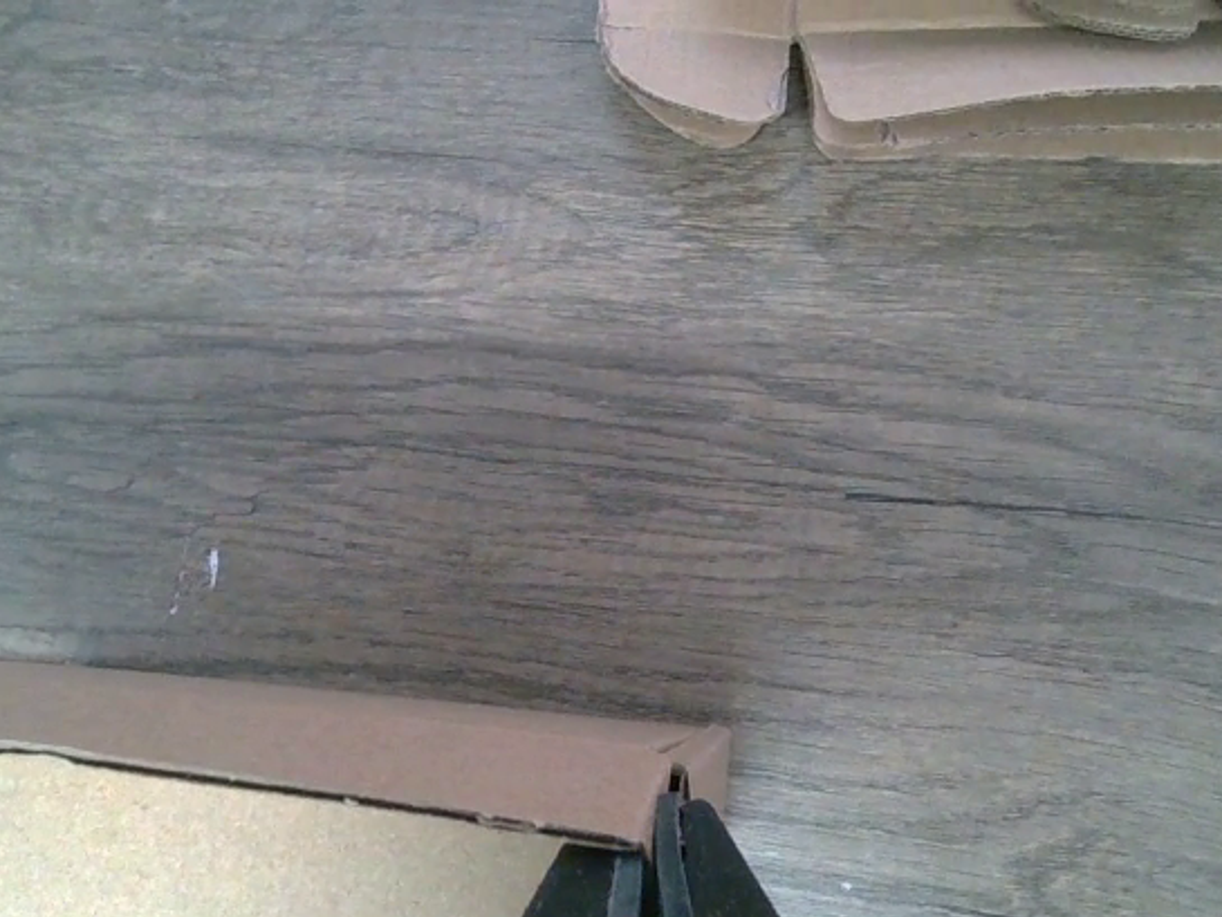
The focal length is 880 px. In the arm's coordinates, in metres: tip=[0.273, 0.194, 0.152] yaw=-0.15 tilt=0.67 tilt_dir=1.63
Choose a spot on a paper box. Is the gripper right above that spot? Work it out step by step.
Paper box: pixel (290, 835)
Going straight down, the gripper lands at: (647, 853)
Error right in the picture ≈ -0.044 m
Error up in the picture ≈ 0.000 m
Picture right, in the arm's axes = (cos(yaw), sin(yaw)) = (cos(-0.15), sin(-0.15)) = (0.989, -0.149)
Picture up, in the arm's axes = (-sin(yaw), cos(yaw)) = (0.149, 0.989)
Move = error right × picture right + error up × picture up = -0.044 × (0.989, -0.149) + 0.000 × (0.149, 0.989) = (-0.044, 0.007) m
New position = tip + move = (0.273, 0.194) + (-0.044, 0.007) = (0.229, 0.201) m
Distance to move = √((-0.044)² + 0.007²) = 0.045 m
Lined up (within 0.02 m)? 0.045 ≥ 0.02, so no
